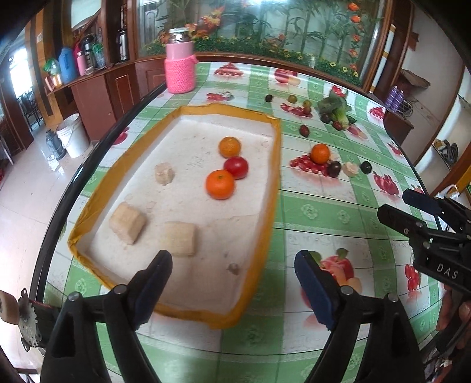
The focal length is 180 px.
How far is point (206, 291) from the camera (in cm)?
15.4
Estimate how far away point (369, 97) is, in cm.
92.6
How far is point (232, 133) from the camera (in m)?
0.298
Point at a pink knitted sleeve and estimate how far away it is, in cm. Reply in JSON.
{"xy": [180, 74], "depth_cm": 34.8}
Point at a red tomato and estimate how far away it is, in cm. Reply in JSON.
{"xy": [235, 167], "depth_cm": 21.9}
